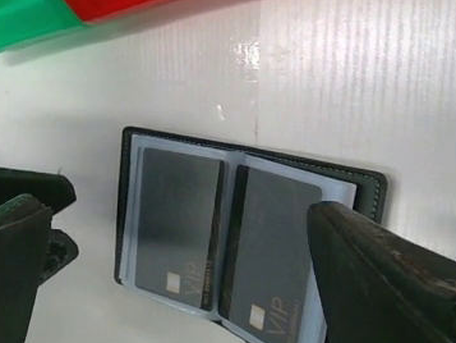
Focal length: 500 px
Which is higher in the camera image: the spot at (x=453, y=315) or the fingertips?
the fingertips
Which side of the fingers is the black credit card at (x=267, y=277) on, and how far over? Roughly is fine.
right by 43 millimetres
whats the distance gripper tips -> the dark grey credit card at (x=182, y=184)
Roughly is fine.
132 millimetres
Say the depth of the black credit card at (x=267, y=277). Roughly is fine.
252 millimetres
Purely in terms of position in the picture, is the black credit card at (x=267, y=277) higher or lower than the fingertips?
lower
